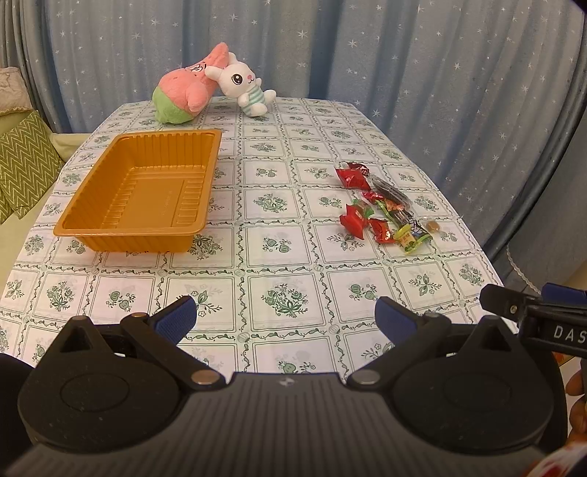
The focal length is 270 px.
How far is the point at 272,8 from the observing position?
67.8cm

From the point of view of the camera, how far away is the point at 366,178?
52.0 centimetres

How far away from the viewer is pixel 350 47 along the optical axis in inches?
29.61

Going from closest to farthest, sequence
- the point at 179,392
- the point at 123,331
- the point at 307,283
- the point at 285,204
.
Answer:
the point at 179,392
the point at 123,331
the point at 307,283
the point at 285,204

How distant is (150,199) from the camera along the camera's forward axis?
40.8 cm

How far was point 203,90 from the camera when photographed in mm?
545

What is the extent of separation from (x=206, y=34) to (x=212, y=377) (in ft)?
3.496

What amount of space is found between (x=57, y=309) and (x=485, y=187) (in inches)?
59.50

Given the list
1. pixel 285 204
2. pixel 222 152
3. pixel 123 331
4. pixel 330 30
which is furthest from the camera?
pixel 330 30

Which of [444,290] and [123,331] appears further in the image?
[444,290]

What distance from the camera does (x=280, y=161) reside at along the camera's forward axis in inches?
20.51

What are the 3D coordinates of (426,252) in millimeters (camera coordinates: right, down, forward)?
(220, 33, 390)

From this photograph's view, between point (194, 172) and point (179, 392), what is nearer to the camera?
point (179, 392)

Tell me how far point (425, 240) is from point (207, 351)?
353 mm

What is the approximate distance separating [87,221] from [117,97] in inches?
36.36

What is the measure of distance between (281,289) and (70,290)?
0.283 metres

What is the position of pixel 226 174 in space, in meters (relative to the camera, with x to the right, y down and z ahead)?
(-0.106, -0.103, 0.477)

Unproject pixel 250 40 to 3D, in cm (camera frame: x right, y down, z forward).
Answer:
(-12.1, -65.5, 76.5)

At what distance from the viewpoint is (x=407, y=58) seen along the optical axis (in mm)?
754

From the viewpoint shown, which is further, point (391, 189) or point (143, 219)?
point (391, 189)

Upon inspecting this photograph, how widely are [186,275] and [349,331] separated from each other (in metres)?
0.207

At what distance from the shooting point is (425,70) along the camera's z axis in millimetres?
751

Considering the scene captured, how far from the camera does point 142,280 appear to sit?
1.000 ft
